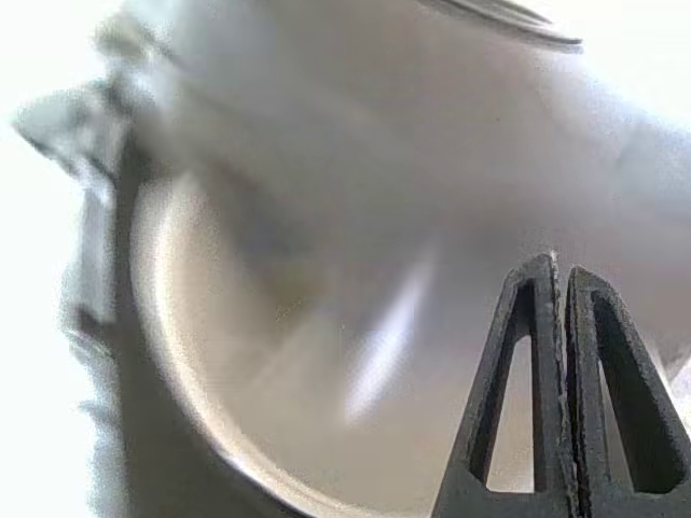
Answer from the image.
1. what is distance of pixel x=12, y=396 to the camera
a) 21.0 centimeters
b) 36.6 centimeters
b
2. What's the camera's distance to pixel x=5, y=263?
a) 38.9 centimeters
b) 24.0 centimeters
a
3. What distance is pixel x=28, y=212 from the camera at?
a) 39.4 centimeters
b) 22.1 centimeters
a
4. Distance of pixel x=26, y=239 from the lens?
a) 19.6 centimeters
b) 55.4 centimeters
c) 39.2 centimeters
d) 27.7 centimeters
c
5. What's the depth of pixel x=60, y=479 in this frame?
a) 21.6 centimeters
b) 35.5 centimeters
b
